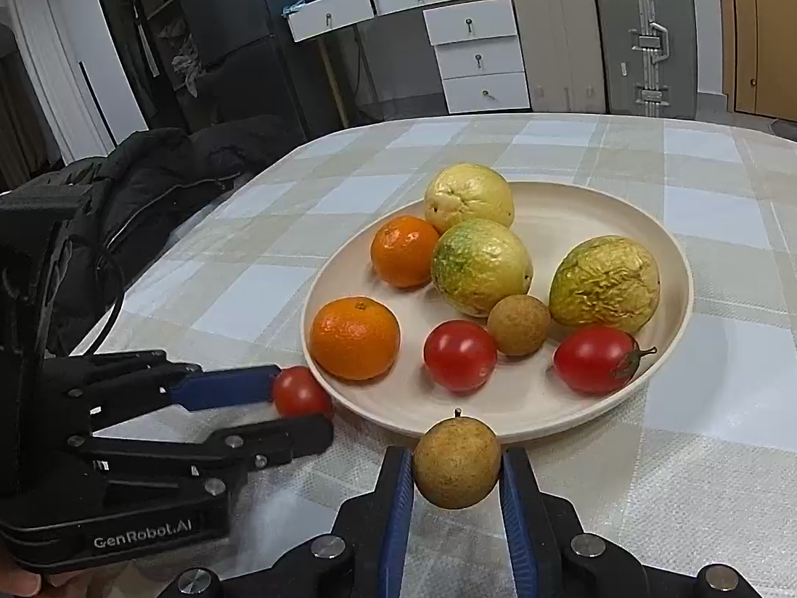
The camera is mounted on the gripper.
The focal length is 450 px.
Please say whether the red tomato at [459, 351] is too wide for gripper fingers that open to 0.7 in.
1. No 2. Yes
2
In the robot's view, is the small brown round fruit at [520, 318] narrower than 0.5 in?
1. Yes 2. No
2
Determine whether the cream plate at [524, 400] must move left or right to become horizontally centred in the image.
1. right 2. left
2
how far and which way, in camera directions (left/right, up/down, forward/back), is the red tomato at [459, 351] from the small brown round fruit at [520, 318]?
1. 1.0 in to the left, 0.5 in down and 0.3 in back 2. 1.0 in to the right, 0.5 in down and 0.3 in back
1
